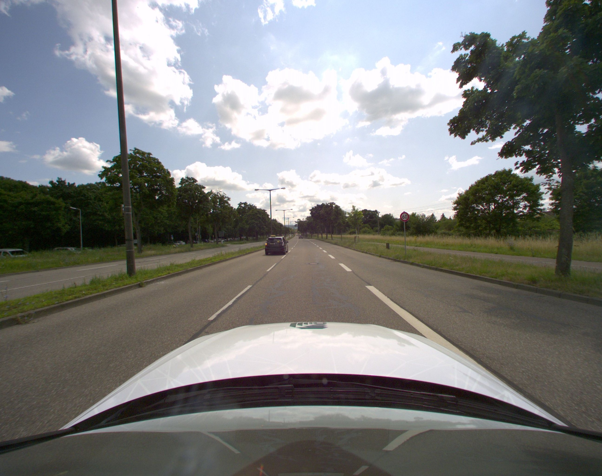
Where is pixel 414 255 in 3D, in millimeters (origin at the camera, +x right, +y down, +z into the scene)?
(6701, 1129, 13770)

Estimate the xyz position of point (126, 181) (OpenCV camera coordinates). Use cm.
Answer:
(-607, -185, 767)

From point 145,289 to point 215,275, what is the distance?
2735 millimetres

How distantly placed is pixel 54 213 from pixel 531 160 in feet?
158

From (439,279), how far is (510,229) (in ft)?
128

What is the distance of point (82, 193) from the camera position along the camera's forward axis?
42.8 metres

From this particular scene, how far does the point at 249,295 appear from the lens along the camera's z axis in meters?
6.01

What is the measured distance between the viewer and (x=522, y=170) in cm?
834

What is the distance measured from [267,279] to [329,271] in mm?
3006

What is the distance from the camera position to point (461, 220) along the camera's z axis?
39013mm

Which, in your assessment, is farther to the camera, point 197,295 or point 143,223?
point 143,223

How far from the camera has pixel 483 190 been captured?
34278 millimetres

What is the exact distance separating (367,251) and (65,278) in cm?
1940

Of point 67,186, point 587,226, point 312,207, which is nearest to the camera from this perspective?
point 587,226

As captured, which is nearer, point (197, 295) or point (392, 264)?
point (197, 295)

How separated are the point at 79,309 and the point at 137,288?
189 centimetres

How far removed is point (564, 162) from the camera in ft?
22.2

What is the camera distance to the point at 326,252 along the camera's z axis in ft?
68.1

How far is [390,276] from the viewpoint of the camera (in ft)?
28.6

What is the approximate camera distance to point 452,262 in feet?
33.5

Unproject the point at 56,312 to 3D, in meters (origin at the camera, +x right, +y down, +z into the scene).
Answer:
(-5.18, 1.55, 4.69)

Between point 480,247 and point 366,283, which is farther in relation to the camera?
point 480,247

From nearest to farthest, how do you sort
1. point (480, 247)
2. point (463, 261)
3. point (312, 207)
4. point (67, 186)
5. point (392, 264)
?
point (463, 261) → point (392, 264) → point (480, 247) → point (67, 186) → point (312, 207)
